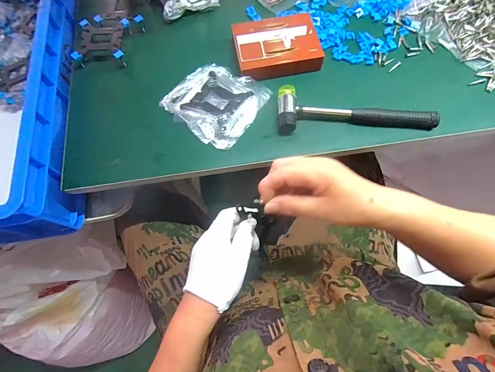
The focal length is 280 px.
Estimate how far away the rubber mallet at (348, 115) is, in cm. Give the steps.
Endpoints: (277, 111), (438, 112)
Actual size ≈ 25.2 cm
Size in the image = √((438 - 277)² + (112 - 111)²) = 161 px
Depth = focal length · actual size / size in the image = 280 · 25.2 / 161 = 43.8 cm
